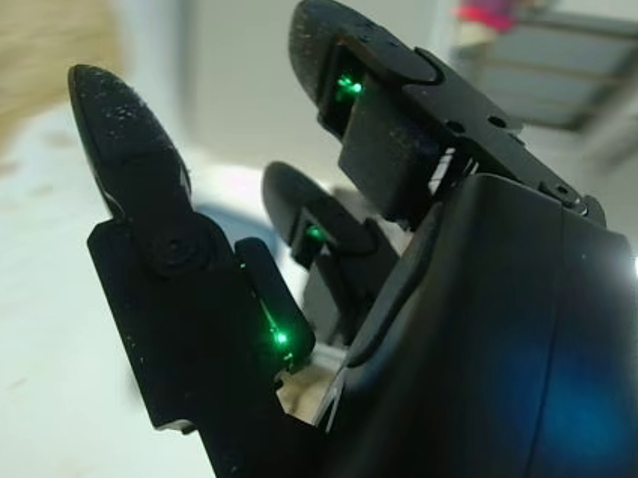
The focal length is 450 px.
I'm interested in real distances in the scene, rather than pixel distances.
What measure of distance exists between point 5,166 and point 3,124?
0.035 meters

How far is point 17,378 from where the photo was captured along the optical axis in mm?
225

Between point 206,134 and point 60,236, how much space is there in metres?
0.123

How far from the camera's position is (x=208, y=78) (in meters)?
0.303

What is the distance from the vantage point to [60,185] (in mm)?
230

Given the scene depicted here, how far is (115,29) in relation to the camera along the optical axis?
0.717 feet

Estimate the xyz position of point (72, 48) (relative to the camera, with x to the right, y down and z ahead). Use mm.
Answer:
(-103, -79, 197)

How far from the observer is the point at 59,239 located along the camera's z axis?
0.235m

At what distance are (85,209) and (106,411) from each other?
0.141m

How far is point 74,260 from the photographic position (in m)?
0.247

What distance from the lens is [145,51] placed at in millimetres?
266

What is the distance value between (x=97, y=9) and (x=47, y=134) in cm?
6.0

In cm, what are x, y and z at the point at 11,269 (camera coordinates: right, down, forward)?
(-14.4, 1.5, 21.1)

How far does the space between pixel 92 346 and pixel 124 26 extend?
0.183 meters

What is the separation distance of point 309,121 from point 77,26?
134mm

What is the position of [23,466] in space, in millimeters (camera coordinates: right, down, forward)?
(-162, 125, 238)

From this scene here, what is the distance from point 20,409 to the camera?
0.755 feet

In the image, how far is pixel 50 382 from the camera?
0.247 metres
